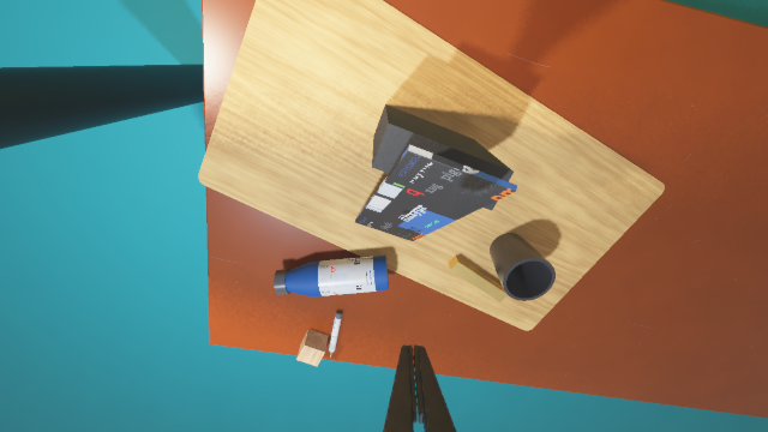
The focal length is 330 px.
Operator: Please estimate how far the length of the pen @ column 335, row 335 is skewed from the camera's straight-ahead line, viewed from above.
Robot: about 14 degrees
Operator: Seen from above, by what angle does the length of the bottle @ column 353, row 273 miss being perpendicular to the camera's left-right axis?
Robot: about 86 degrees
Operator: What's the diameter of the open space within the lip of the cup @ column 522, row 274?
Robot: about 4.9 cm
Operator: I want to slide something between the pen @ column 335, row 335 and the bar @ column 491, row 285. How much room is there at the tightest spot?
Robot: about 15.9 cm
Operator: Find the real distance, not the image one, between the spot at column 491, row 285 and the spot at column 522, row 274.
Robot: about 4.1 cm
